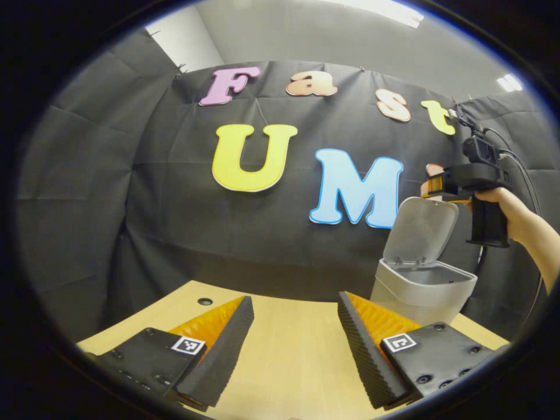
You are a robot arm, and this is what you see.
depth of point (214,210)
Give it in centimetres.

Maybe 71.0 centimetres.

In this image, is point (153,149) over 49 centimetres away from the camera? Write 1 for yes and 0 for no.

1

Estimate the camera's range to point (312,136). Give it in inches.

28.7 inches from the camera.

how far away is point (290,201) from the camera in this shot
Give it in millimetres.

Looks like 726 millimetres.

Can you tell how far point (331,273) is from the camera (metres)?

Approximately 0.751 metres.

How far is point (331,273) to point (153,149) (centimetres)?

Somewhere around 107.2 centimetres.

